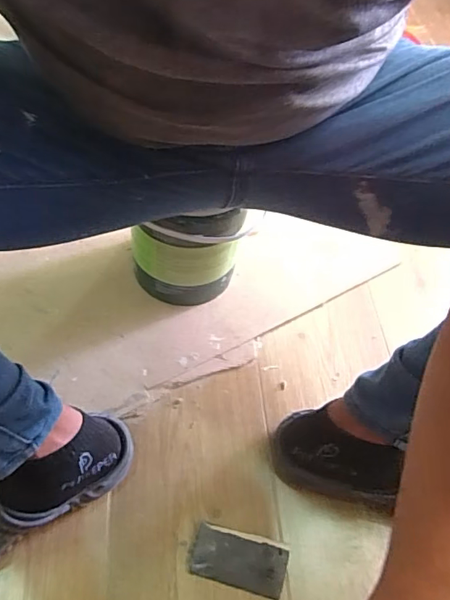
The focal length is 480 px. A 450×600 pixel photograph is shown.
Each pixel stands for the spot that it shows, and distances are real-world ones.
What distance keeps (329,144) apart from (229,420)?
39.6 centimetres

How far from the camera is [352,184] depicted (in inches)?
16.00

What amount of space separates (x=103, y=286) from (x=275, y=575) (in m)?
0.46

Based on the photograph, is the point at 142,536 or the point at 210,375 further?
the point at 210,375

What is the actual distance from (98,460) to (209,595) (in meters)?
0.19

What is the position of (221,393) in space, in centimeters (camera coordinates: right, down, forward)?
(-0.6, 13.0, 67.4)

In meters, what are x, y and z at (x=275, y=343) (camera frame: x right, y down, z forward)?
(0.074, 0.065, 0.730)

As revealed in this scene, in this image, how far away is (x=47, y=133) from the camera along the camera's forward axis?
0.33 m

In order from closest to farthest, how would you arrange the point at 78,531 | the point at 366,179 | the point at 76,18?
the point at 76,18, the point at 366,179, the point at 78,531

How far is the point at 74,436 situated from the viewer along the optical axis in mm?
491

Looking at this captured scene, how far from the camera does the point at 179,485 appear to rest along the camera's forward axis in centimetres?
59.7

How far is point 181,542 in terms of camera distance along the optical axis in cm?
56.0

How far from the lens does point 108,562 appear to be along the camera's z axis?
1.767ft

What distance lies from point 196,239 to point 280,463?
12.21 inches

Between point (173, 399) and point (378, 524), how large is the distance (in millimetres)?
297

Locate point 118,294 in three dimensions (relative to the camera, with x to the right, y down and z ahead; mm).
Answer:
(-167, -9, 741)

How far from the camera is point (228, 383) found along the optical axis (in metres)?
0.68

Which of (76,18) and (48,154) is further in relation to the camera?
(48,154)

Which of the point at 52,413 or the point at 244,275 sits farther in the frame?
the point at 244,275

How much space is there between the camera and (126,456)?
57.3 centimetres

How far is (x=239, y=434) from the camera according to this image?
25.46 inches

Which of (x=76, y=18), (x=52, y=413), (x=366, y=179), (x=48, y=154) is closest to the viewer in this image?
(x=76, y=18)

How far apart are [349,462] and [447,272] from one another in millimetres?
449
